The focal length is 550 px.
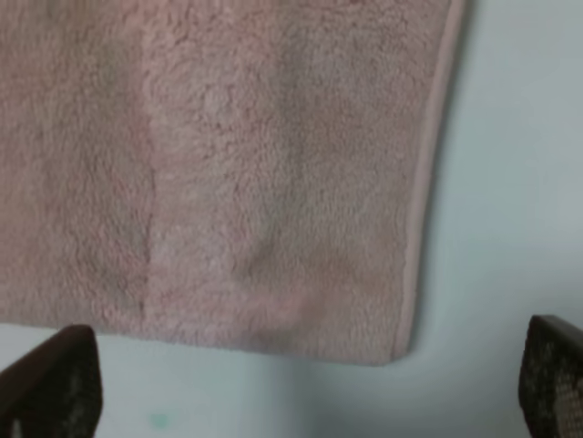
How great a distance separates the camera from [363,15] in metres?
0.18

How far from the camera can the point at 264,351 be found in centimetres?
21.9

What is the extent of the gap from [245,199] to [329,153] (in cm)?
3.4

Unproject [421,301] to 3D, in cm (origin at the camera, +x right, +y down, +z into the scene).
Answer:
(5.5, 3.5, 24.0)

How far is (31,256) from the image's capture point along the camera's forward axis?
0.669ft

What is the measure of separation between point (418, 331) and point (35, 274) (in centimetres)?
15.7

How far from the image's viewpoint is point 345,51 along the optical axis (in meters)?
0.19

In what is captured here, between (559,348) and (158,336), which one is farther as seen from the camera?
(158,336)

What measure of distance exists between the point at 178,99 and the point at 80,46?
0.04m

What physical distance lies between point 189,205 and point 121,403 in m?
0.10

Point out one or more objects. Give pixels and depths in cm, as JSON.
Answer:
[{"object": "towel", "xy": [255, 163], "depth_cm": 19.3}]

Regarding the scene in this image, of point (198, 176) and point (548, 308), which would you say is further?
point (548, 308)

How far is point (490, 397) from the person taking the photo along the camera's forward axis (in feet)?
0.83

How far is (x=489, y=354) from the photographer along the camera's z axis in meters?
0.25

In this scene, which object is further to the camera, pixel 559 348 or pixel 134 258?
pixel 134 258

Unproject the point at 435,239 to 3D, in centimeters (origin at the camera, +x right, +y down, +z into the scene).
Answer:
(6.0, 0.8, 23.5)

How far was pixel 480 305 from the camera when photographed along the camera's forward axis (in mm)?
244

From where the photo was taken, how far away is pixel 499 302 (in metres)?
0.24
